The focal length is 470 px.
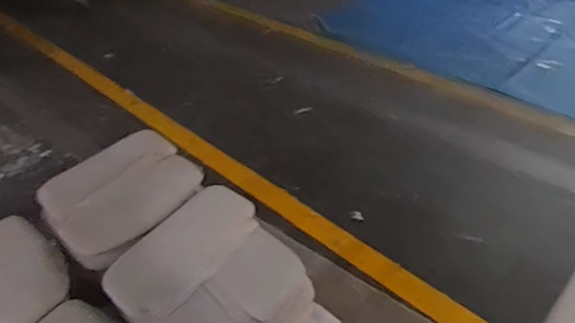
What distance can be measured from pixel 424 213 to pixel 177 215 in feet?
3.637

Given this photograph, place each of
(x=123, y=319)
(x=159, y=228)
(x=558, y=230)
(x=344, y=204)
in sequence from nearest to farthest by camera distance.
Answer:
1. (x=123, y=319)
2. (x=159, y=228)
3. (x=558, y=230)
4. (x=344, y=204)

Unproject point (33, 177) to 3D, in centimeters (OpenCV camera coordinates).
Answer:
(-130.4, 8.3, 243.9)

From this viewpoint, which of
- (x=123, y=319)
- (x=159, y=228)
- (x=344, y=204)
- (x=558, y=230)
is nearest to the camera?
(x=123, y=319)

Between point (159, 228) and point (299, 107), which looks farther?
point (299, 107)

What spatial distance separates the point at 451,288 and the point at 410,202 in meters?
0.392

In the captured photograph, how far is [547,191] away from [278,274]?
1.185 m

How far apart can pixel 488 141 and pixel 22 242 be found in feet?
5.641

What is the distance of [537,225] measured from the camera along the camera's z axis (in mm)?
1858

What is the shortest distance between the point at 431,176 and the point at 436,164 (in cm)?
5.5

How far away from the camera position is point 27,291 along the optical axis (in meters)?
1.287

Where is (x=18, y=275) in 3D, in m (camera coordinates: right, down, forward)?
(-0.749, 0.317, 1.322)

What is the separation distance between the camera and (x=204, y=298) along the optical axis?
1.277 meters

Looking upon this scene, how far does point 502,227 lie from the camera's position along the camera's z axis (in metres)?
1.911

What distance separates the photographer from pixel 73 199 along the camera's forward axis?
57.39 inches

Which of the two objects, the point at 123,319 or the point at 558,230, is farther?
the point at 558,230

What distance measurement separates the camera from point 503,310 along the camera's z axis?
1857 millimetres

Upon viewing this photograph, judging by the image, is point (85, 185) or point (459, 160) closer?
point (85, 185)

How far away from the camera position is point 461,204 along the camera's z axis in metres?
1.967

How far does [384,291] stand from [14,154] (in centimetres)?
197.8

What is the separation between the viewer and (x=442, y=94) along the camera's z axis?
7.951 ft

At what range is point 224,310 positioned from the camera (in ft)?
4.104

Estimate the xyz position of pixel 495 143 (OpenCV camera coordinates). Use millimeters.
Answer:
(853, -74, 1926)
